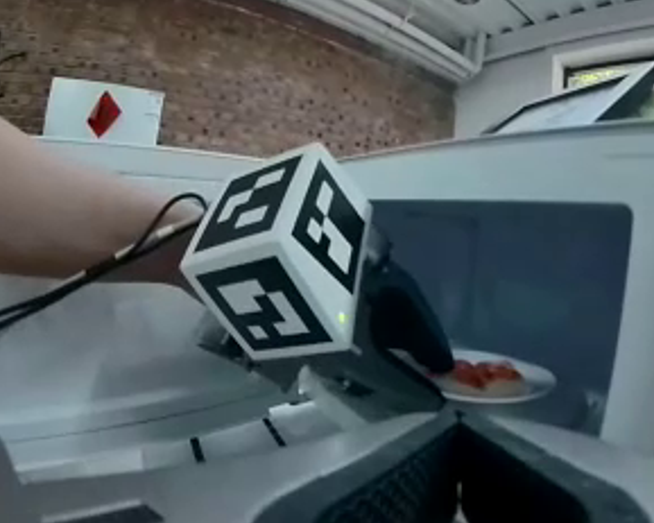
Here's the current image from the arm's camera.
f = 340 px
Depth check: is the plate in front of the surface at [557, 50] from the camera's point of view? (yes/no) yes
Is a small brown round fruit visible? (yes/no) no
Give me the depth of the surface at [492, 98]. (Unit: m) 2.66
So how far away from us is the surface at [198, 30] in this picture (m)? 2.04
